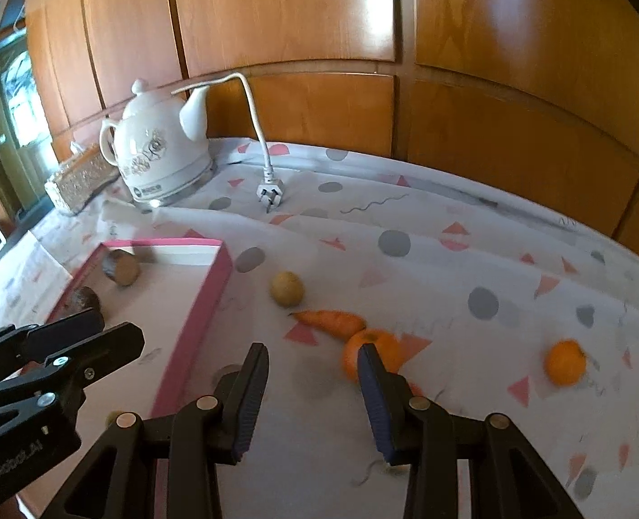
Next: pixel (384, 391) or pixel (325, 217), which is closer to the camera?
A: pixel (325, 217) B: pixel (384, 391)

B: pixel (384, 391)

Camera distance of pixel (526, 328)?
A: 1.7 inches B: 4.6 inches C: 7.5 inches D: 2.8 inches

C: 7.5 inches

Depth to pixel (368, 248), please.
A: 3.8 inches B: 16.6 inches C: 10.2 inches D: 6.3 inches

C: 10.2 inches

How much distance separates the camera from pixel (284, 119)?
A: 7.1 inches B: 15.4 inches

B: 15.4 inches

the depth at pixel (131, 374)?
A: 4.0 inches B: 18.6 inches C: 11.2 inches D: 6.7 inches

D: 6.7 inches

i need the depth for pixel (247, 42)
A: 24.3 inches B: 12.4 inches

B: 12.4 inches

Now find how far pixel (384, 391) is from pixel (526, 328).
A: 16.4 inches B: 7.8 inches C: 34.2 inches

B: 7.8 inches

